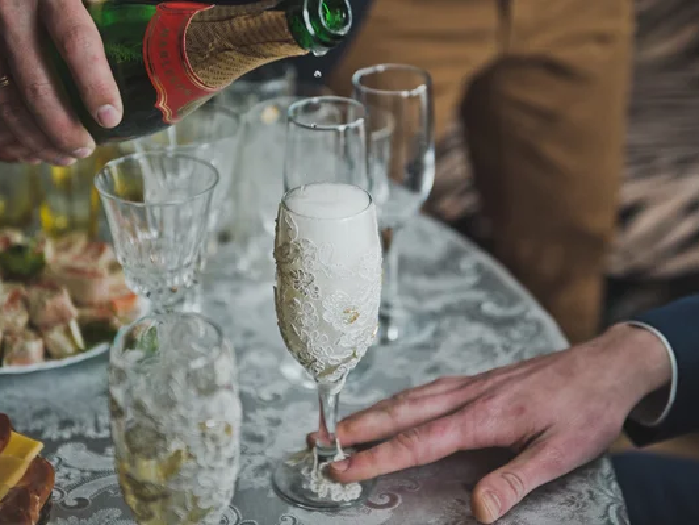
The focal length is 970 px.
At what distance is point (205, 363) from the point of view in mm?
583

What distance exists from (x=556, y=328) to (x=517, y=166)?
42.0 inches

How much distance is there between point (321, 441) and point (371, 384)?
152mm

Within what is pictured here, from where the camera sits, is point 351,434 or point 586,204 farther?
point 586,204

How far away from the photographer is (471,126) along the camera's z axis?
2142 mm

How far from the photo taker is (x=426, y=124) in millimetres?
972

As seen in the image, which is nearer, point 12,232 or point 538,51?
point 12,232

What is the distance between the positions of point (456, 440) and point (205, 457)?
0.25 m

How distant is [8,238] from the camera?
104 centimetres

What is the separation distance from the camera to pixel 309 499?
76cm

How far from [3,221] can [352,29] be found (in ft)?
2.35

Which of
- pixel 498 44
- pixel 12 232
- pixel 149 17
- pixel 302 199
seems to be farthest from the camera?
pixel 498 44

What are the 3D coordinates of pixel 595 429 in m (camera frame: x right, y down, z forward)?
(0.20, 0.14, 0.80)

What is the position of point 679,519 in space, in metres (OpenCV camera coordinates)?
(0.35, 0.27, 1.03)

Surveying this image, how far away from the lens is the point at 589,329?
2.12m

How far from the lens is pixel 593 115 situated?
1989 mm

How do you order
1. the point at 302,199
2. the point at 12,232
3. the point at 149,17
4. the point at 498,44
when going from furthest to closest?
1. the point at 498,44
2. the point at 12,232
3. the point at 149,17
4. the point at 302,199

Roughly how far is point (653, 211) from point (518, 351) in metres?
1.20

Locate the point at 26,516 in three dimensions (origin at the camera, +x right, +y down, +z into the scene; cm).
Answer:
(-23, 18, 68)

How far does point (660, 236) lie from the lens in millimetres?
2028

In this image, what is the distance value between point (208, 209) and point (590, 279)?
1414mm

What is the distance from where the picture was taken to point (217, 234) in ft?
3.78

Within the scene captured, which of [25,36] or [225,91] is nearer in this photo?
[25,36]
